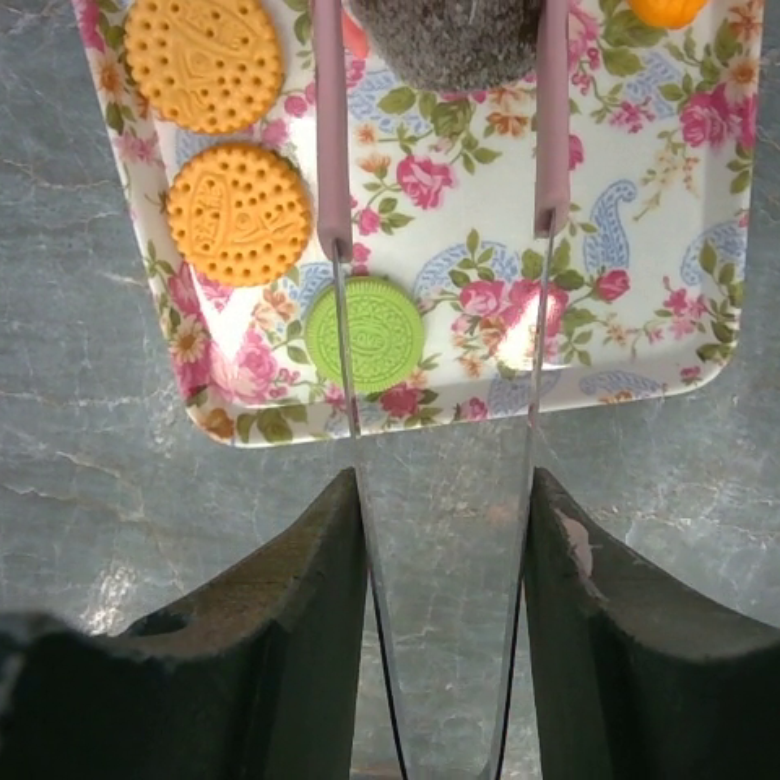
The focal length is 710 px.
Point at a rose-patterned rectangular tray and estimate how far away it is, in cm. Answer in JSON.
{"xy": [647, 272], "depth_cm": 27.1}
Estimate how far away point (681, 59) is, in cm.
24.2
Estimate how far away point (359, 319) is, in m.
0.259
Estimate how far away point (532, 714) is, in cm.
36.4
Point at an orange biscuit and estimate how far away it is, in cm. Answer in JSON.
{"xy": [202, 47], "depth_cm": 21.6}
